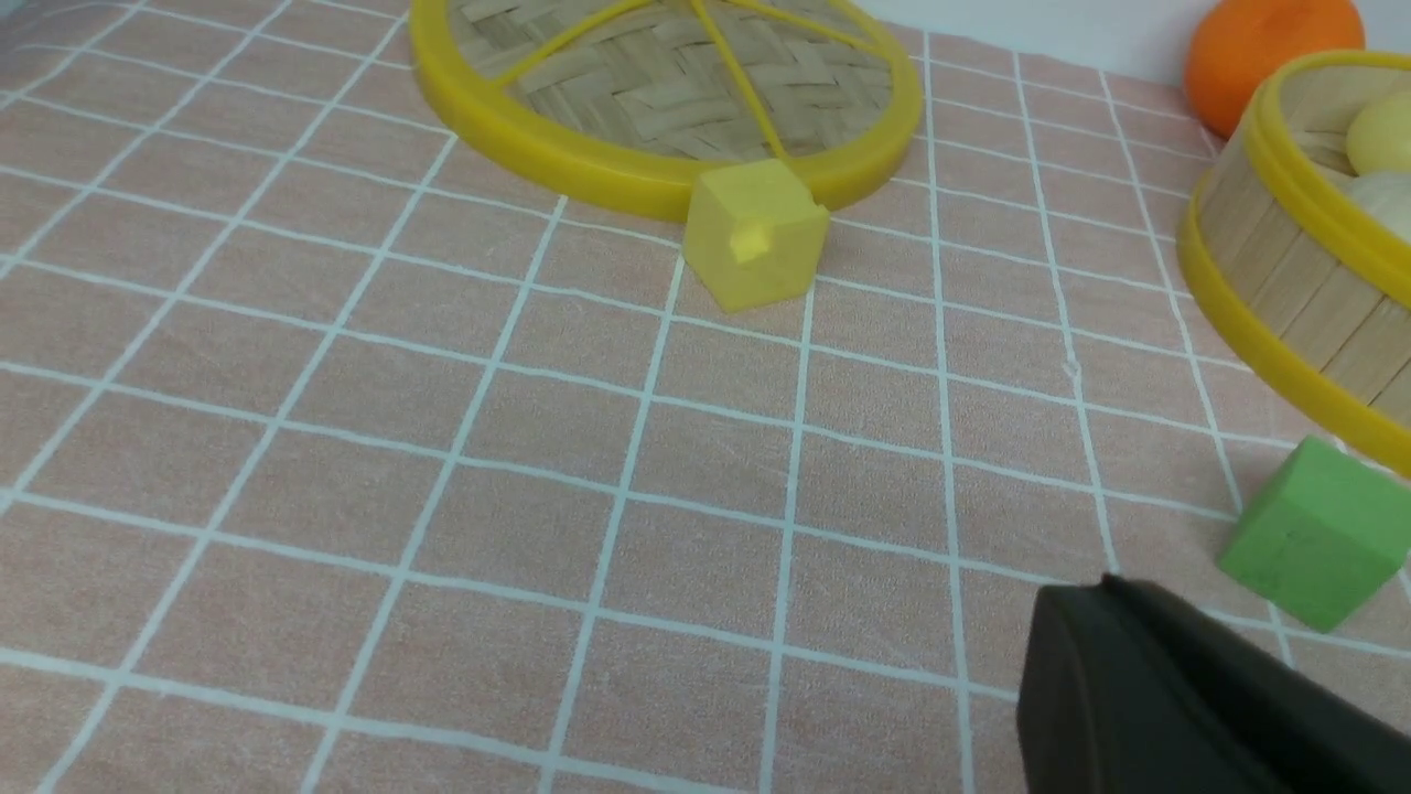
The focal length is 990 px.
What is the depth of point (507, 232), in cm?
36.8
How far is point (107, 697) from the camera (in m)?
0.218
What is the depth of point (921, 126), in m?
0.476
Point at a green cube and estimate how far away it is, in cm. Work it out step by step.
Position in the image: (1312, 535)
Edge pixels: (1279, 607), (1369, 465)
Span in pixels = √((1369 - 1279)² + (607 - 465)²) = 168 px
Actual span ≈ 5.0 cm
Depth = focal length × actual span / span in pixels = 990 × 5.0 / 168 = 29.5 cm
